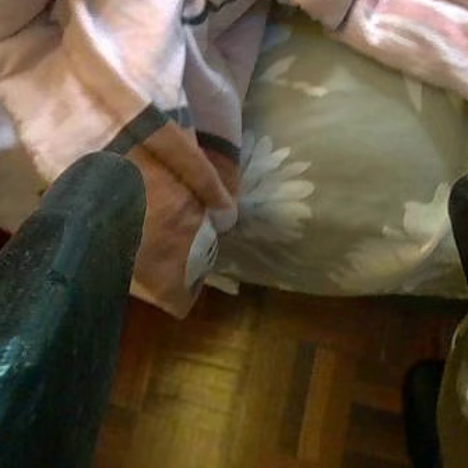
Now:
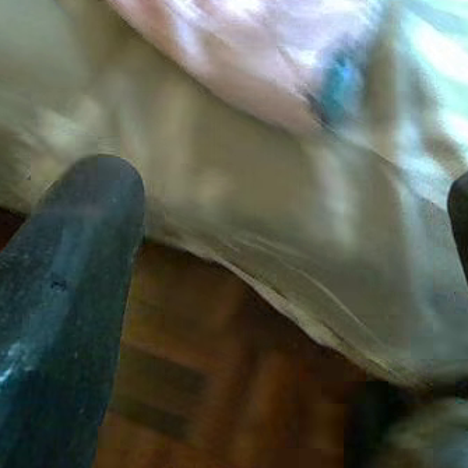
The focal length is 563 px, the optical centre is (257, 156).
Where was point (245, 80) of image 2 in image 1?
out of view
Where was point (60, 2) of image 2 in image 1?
[409, 104]
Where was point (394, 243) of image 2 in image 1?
out of view
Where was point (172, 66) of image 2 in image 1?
out of view
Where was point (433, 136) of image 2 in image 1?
out of view
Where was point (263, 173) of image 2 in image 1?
out of view
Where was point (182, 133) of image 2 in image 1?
out of view
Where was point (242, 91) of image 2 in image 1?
out of view
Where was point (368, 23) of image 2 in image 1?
out of view
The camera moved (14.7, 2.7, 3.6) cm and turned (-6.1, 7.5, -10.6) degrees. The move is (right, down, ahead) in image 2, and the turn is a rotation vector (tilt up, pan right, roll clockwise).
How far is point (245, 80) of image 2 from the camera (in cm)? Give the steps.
Same point in image 1: out of view, so can't triangulate
Depth by eye ≈ 24.5 cm
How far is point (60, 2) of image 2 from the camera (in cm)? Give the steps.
Same point in image 1: (409, 104)
Lens distortion: small
With the camera's turn undone = (409, 104) rotated by (6.1, -7.5, 10.6) degrees = (346, 67)
Parallax in x = 346 - 60 = 286 px
Pixels from centre = 346 - 257 = 89 px
Depth = (focal length * move right - pixels from centre * move ahead) / parallax = (563 * 14.7 - 89 * 3.6) / 286 = (8276.1 - 320.4) / 286 = 7955.7 / 286 = 27.8 cm
